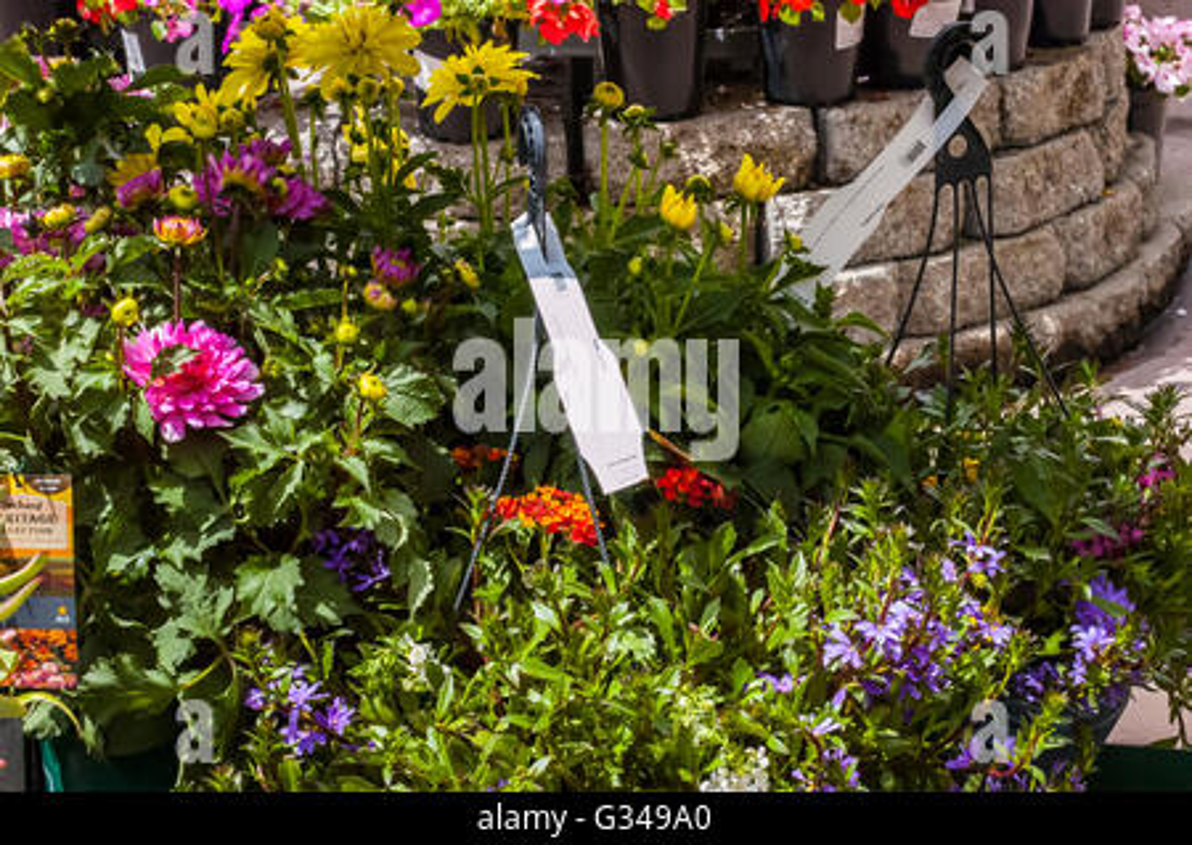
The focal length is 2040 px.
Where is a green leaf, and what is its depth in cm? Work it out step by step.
Location: (271, 592)
Edge pixels: (258, 557), (290, 631)
Span in the image = √((290 - 258)² + (631 - 557)²) = 81 px
Real span ≈ 5.2 cm
Distance from the camera = focal length × real span / span in the image = 2040 × 5.2 / 81 = 131.0 cm
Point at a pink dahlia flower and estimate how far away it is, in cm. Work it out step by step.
Location: (192, 377)
Edge pixels: (125, 350), (255, 398)
Span in the image = √((255 - 125)² + (398 - 350)²) = 139 px
Real span ≈ 8.9 cm
Distance from the camera = focal length × real span / span in the image = 2040 × 8.9 / 139 = 130.6 cm
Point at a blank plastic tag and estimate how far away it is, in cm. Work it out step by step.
Location: (584, 366)
Edge pixels: (525, 215), (629, 486)
Span in the image = √((629 - 525)² + (486 - 215)²) = 290 px
Real span ≈ 18.0 cm
Distance from the camera = focal length × real span / span in the image = 2040 × 18.0 / 290 = 126.6 cm
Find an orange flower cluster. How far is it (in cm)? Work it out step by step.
Location: (552, 512)
Edge pixels: (499, 499), (594, 525)
Span in the image = √((594 - 499)² + (525 - 499)²) = 98 px
Real span ≈ 6.6 cm
Distance from the camera = focal length × real span / span in the image = 2040 × 6.6 / 98 = 137.4 cm
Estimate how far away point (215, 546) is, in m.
1.366
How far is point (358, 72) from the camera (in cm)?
140.0
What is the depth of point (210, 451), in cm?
133.8
